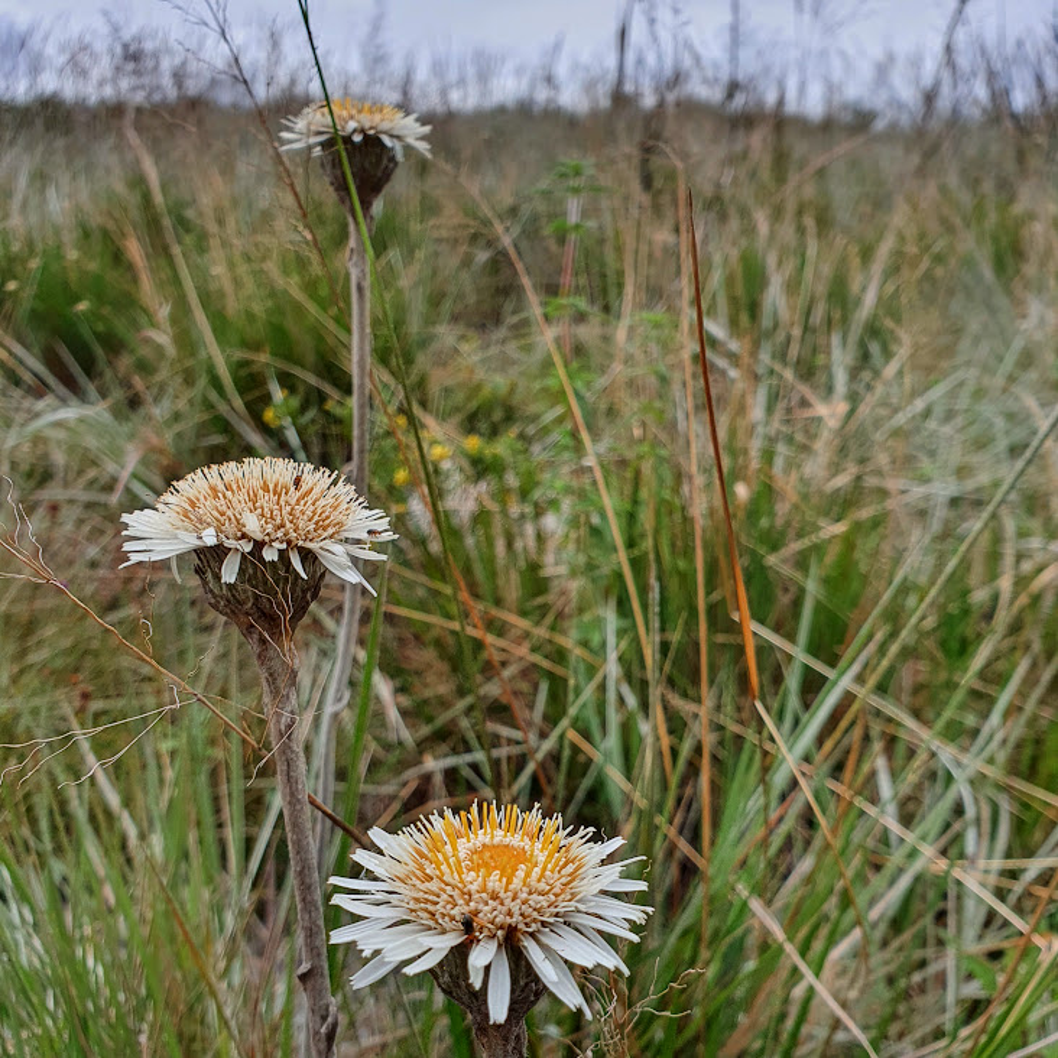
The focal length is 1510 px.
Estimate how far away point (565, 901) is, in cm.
28.4
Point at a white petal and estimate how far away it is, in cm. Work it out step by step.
Position in the image: (499, 987)
Endpoints: (497, 1024), (500, 945)
Size in the image = √((500 − 497)² + (1024 − 945)²) = 79 px
True size ≈ 1.4 cm
Distance = focal length × true size ÷ size in the image = 1510 × 1.4 ÷ 79 = 26.8 cm
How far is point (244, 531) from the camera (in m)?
0.30
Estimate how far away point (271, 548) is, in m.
0.30
